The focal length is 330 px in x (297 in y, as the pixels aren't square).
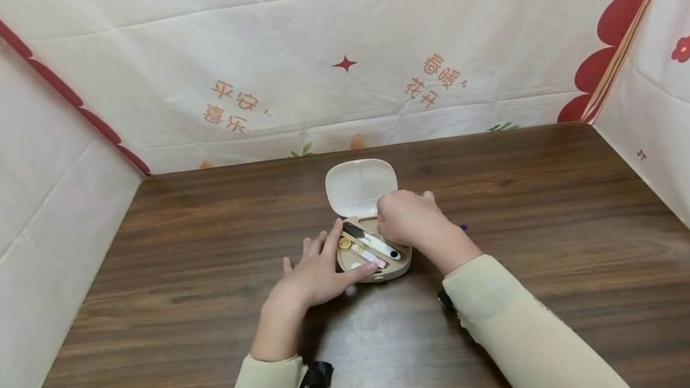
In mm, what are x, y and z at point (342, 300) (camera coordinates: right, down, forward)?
(-3, 182, 517)

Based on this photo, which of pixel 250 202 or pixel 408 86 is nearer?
pixel 408 86

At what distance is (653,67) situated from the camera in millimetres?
468

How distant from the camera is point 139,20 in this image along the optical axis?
1.477ft

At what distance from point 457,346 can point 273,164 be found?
52.0cm

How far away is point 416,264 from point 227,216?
37.1 cm

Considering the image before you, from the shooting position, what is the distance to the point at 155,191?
72.9 centimetres

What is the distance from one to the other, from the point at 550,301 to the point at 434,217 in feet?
0.770

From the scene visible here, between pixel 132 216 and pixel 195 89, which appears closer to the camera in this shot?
pixel 195 89

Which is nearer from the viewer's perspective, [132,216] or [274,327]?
[274,327]

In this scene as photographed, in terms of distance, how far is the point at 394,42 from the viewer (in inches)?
20.79

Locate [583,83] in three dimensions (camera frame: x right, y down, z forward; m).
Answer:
(0.472, -0.243, 0.608)

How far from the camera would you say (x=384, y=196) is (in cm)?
46.0

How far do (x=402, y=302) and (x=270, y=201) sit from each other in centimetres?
33.0

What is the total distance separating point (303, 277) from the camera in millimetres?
438

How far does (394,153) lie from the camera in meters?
0.700

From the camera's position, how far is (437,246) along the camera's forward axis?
38.0 centimetres

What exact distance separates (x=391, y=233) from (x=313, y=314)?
200mm

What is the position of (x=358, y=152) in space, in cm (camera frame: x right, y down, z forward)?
(3.0, -10.3, 72.3)

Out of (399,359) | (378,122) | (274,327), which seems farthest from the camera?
(378,122)

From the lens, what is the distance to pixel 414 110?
0.644m

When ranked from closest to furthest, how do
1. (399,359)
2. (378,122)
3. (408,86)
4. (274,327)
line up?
(274,327) → (399,359) → (408,86) → (378,122)

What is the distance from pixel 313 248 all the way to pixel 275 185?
0.216 meters
